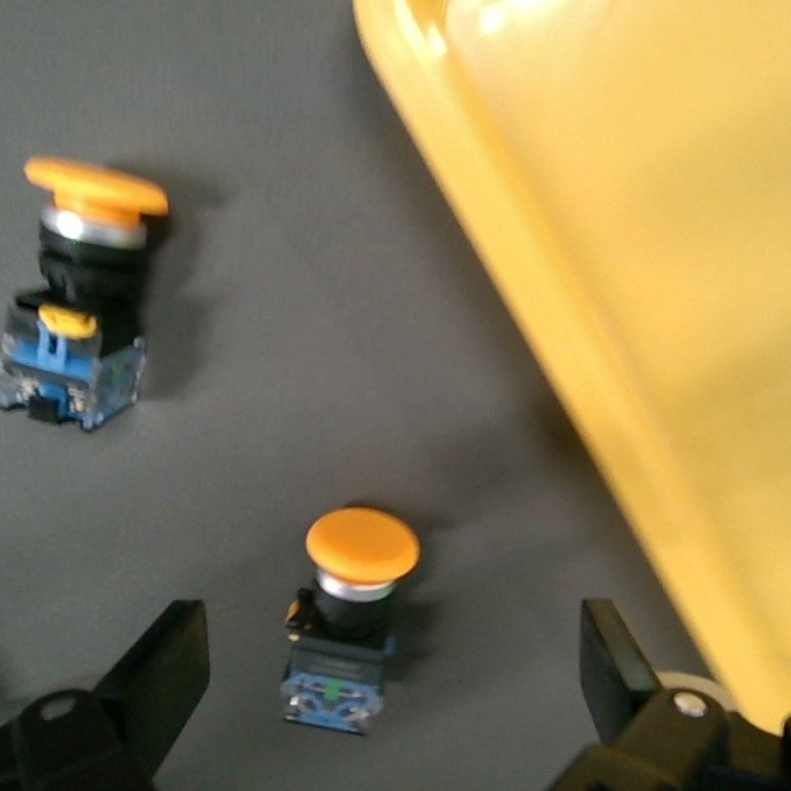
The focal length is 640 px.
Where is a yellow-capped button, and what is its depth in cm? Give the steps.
Pixel: (361, 544)
Edge pixels: (307, 546), (419, 546)
Apparent span = 419 - 307 = 112 px
Real span ≈ 4.0 cm
Depth = focal length * real span / apparent span = 640 * 4.0 / 112 = 22.9 cm
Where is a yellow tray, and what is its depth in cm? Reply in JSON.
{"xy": [694, 190], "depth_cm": 20.8}
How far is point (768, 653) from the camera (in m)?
0.249
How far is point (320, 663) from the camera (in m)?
0.228
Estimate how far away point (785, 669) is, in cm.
25.3
